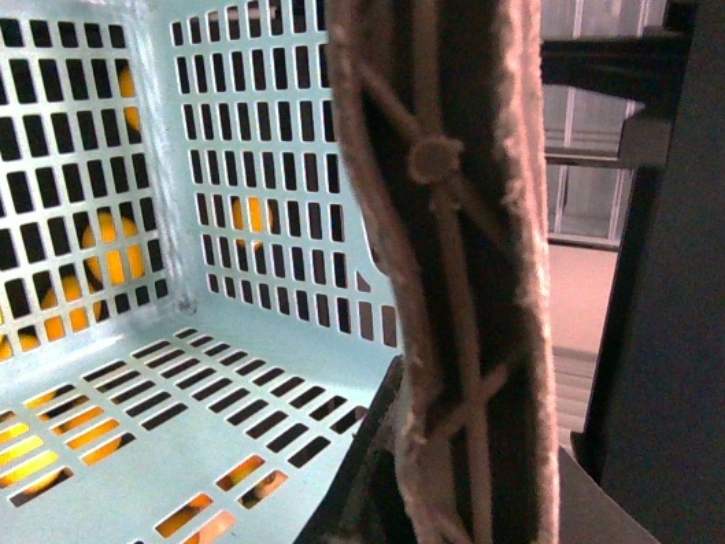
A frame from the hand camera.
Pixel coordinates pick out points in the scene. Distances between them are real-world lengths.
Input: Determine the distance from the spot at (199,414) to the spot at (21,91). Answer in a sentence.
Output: The spot at (199,414) and the spot at (21,91) are 18.6 centimetres apart.
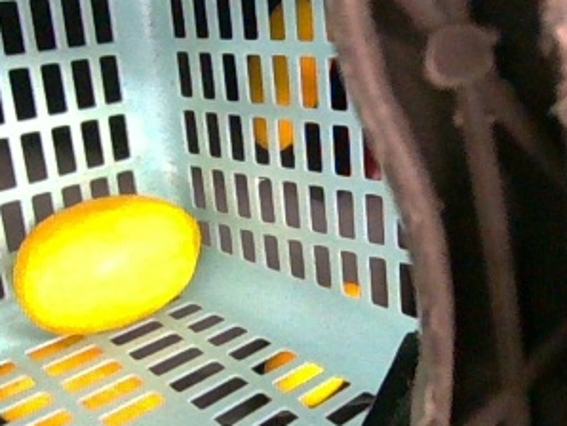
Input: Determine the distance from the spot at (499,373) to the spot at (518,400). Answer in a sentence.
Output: The spot at (499,373) and the spot at (518,400) are 0.2 centimetres apart.
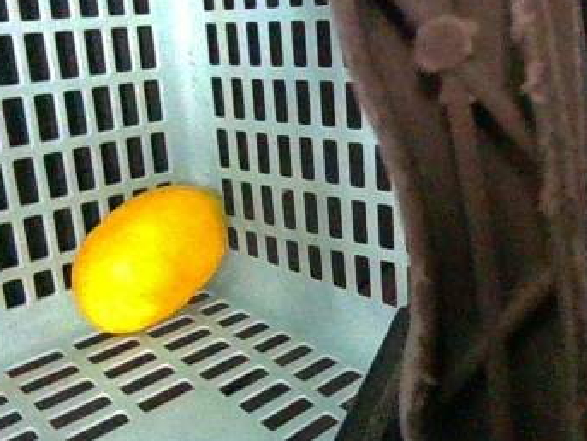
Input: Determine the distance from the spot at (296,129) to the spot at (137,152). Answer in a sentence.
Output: The spot at (296,129) and the spot at (137,152) are 9.0 centimetres apart.
